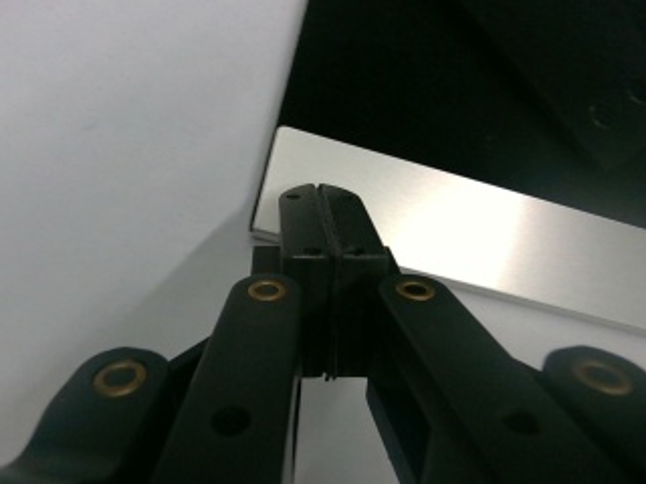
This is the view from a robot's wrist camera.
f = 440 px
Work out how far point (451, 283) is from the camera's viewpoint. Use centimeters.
12.3 centimeters
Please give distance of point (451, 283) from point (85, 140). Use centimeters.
10.3 centimeters
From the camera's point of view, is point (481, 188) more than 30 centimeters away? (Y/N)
N
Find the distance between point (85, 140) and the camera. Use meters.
0.105 meters
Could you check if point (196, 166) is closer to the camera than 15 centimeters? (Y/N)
Y
